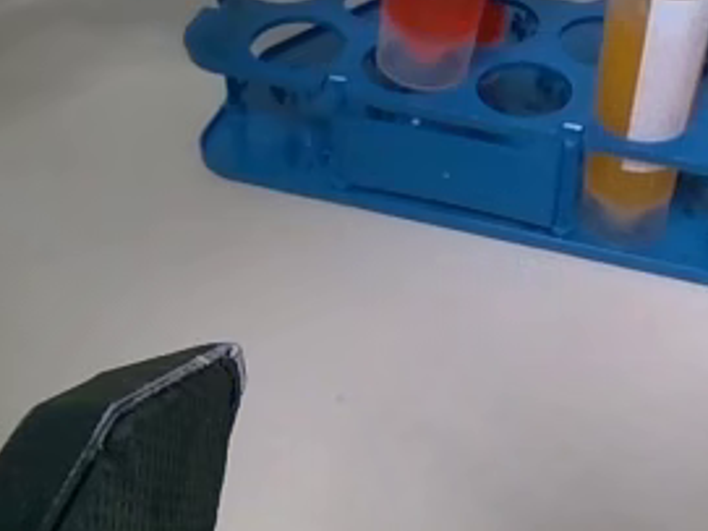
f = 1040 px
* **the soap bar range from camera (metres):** Soap bar not visible.
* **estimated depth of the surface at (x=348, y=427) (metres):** 0.27
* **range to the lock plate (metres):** Not found.
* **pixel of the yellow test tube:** (x=664, y=24)
